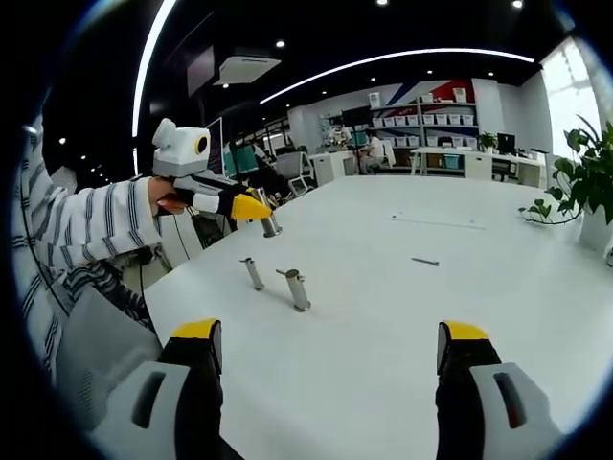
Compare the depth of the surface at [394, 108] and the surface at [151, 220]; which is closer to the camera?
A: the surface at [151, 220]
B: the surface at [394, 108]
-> A
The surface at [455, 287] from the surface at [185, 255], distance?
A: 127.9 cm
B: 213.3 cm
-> B
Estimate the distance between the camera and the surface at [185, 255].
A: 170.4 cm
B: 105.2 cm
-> A
